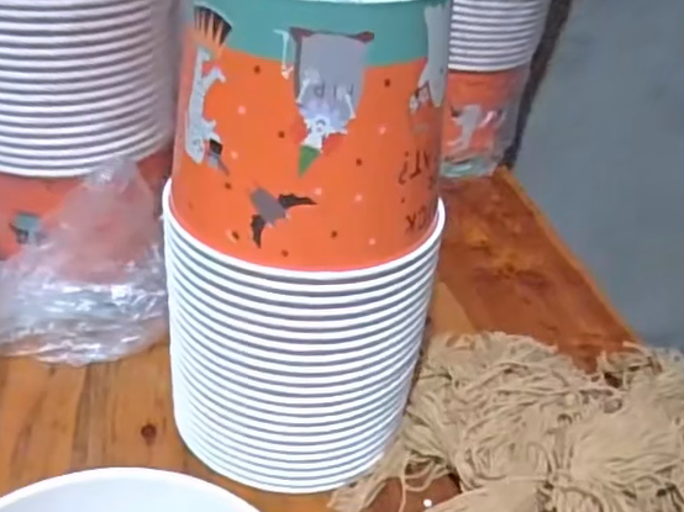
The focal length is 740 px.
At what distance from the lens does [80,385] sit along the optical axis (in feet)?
1.75

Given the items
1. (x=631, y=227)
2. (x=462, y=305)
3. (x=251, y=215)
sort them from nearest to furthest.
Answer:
(x=251, y=215), (x=462, y=305), (x=631, y=227)

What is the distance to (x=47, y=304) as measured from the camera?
550 millimetres

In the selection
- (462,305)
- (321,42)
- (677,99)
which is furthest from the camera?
(677,99)

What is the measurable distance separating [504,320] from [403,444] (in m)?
0.20

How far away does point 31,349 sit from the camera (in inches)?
21.65

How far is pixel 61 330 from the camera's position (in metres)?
0.56

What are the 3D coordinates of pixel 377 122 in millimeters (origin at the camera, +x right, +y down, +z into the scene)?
(17, -64, 356)

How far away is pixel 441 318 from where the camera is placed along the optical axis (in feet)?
2.12

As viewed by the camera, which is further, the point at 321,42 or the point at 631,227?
the point at 631,227

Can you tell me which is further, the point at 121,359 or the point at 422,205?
the point at 121,359

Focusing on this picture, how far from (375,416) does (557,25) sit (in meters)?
0.64

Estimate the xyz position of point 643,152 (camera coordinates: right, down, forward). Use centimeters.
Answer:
(45.8, -15.7, 115.5)

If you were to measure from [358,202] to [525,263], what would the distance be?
38.6 centimetres

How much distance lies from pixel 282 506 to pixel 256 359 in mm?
97

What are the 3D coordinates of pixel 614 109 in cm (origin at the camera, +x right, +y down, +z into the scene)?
(39.8, -21.5, 111.1)

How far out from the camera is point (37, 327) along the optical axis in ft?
1.80

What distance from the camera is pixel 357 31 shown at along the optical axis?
332 mm

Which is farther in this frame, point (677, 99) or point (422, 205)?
point (677, 99)

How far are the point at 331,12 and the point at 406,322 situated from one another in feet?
0.67

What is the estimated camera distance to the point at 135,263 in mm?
566

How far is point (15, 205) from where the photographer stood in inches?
21.38

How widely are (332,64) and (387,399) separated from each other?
0.753ft
